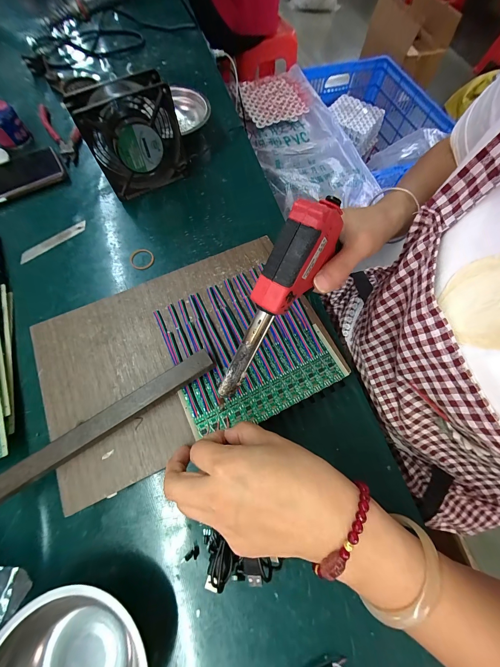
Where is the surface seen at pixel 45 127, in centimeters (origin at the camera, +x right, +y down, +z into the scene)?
(-34.5, -34.7, 43.1)

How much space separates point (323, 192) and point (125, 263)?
0.709 m

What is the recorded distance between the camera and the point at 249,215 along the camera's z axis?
0.390 m

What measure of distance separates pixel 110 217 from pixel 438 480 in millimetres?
578

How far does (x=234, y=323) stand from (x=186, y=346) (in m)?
0.058

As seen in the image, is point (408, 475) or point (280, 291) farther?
point (408, 475)

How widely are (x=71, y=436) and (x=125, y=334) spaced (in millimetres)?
109

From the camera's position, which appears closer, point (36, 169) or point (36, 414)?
point (36, 414)

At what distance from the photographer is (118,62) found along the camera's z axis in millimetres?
514

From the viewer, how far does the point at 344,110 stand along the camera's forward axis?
1.151m

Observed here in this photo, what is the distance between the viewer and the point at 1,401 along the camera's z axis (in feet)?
0.904

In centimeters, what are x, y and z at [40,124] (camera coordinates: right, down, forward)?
(-35.6, -35.5, 43.5)

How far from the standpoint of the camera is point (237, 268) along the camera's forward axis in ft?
1.033

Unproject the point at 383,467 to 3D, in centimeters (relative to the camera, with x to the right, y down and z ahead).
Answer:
(13.7, 13.7, 26.2)

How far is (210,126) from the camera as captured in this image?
0.431 m

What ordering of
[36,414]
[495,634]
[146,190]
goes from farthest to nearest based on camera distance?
[146,190]
[36,414]
[495,634]

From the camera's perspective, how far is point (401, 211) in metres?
0.242

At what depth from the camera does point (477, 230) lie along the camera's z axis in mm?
183

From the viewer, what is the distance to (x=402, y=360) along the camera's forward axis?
0.237 m

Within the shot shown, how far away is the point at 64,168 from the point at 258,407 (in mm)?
475

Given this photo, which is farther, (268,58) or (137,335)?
(268,58)

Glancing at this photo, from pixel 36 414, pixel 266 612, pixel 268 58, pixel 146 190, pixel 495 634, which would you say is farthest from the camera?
pixel 268 58

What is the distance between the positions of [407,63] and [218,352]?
221.1 cm
